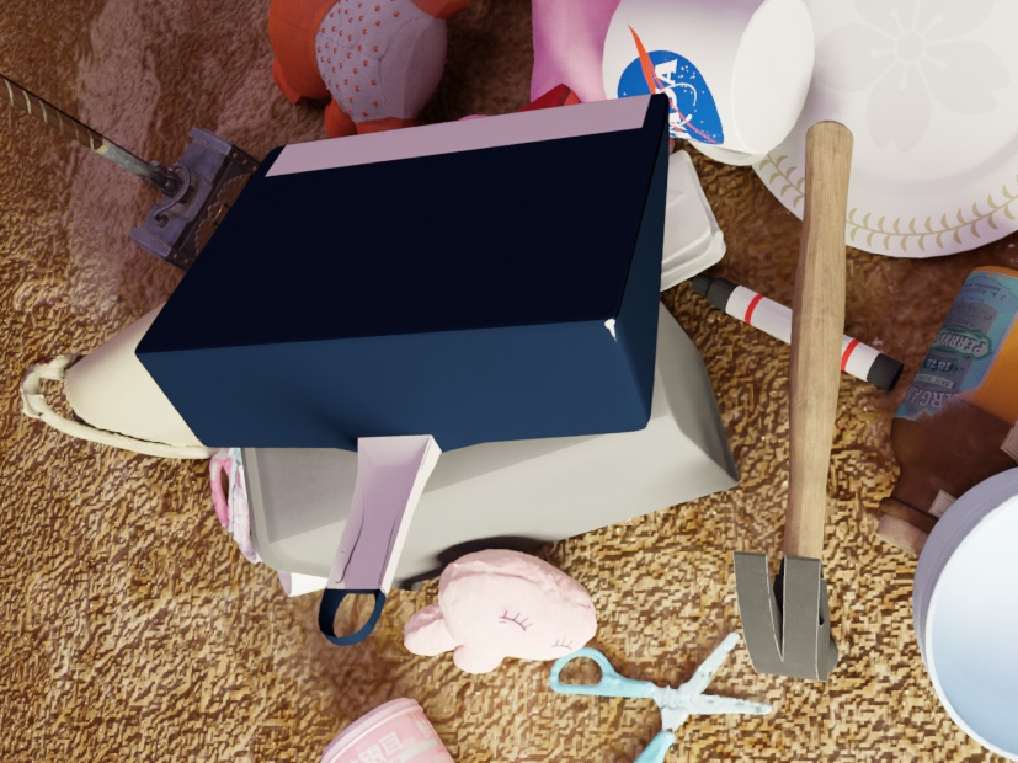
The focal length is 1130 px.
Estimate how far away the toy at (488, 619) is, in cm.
65.5
